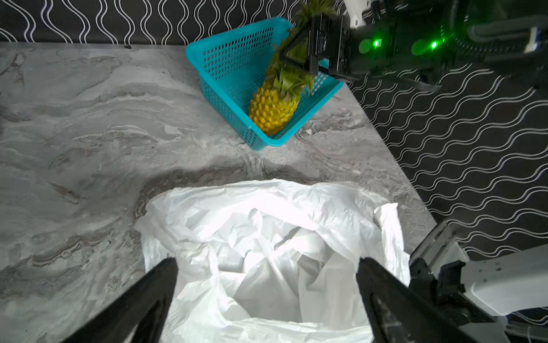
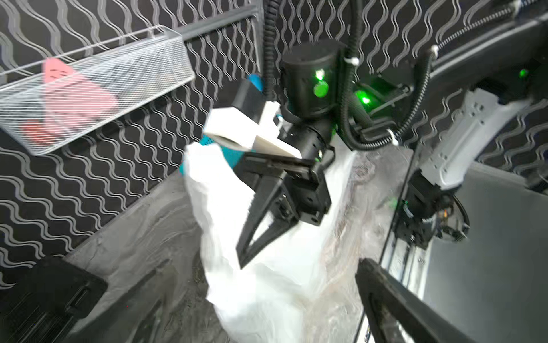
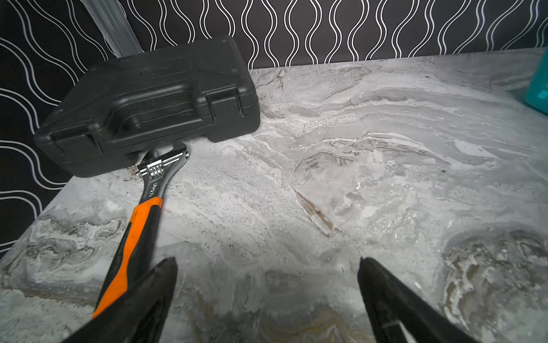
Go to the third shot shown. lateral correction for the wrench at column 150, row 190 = left 12.2 centimetres
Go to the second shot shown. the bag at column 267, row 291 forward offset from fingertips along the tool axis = 4.7 centimetres
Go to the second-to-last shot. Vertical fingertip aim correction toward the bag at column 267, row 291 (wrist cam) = down
